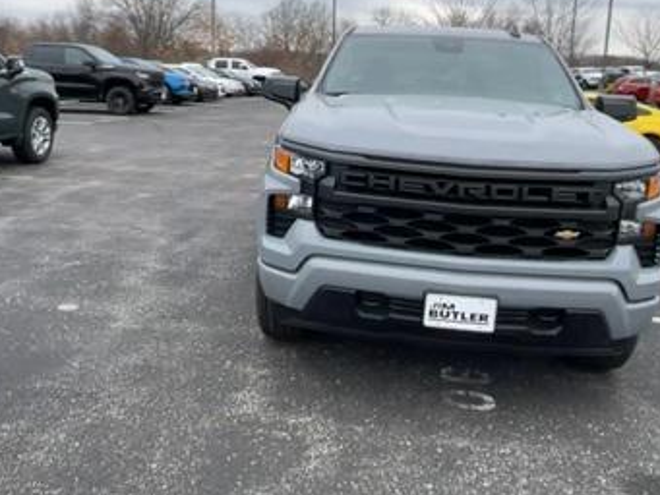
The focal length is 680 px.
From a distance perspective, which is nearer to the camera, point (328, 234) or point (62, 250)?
point (328, 234)

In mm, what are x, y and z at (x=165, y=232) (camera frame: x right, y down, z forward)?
(-1514, -138, 6154)

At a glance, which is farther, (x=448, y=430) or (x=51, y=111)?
(x=51, y=111)

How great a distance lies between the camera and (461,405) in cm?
336

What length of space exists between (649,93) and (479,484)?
119 ft

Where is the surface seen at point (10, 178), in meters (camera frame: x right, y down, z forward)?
(-4.05, -0.87, 8.33)

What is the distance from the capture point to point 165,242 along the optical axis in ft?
19.2

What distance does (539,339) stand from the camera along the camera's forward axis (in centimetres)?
300

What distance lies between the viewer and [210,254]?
5.53 metres

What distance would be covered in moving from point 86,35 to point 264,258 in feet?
201

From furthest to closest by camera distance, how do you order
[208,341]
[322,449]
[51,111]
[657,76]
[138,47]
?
[138,47], [657,76], [51,111], [208,341], [322,449]

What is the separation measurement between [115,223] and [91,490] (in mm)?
4204

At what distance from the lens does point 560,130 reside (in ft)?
11.1

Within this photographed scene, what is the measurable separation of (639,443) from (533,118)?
5.35 feet

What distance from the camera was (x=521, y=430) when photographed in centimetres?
317

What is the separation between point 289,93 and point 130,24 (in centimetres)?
5842

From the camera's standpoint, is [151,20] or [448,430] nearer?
[448,430]

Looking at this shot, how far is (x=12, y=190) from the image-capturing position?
7.66 m

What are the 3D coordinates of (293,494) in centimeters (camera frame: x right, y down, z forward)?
(-14, 91, 260)

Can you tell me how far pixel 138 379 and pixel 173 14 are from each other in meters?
59.2

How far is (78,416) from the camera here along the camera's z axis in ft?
9.93

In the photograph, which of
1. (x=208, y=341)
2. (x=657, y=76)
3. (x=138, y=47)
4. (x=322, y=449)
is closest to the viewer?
(x=322, y=449)

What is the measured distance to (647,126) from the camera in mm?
12276
